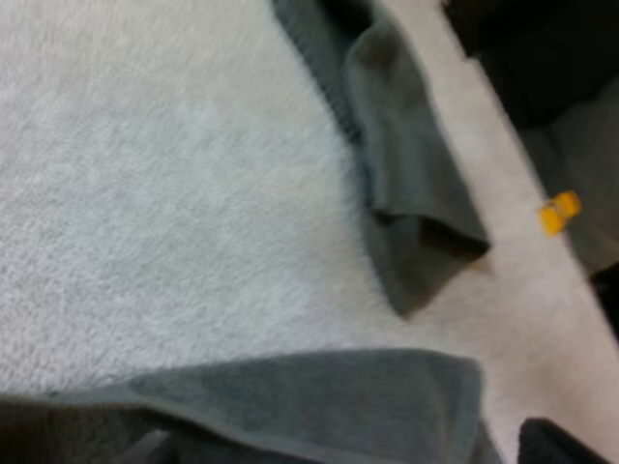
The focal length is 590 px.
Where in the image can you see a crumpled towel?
(406,192)

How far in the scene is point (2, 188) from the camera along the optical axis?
7.74 inches

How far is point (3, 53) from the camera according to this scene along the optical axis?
22.2 centimetres
